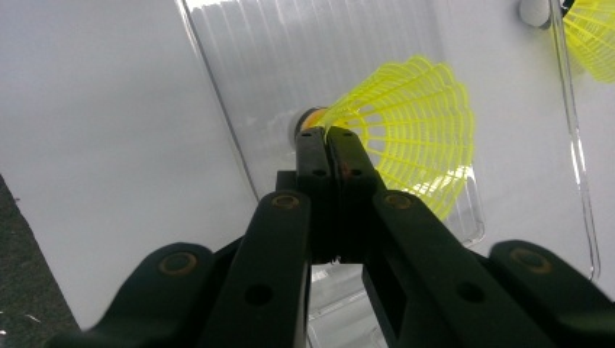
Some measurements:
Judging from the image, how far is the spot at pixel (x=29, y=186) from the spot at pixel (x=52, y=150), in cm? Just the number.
2.2
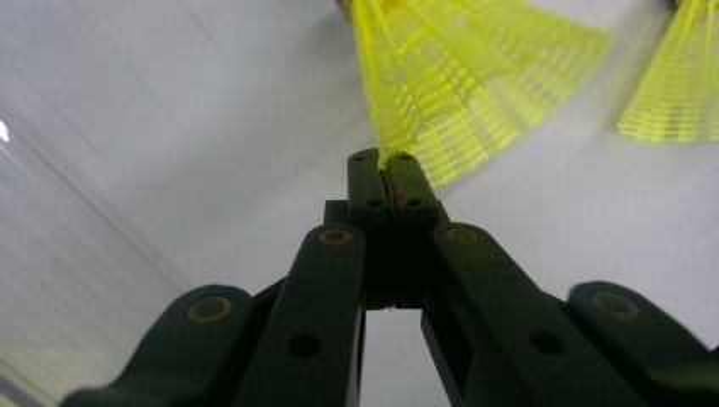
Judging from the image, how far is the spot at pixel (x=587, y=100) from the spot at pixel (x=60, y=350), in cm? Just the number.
24.9
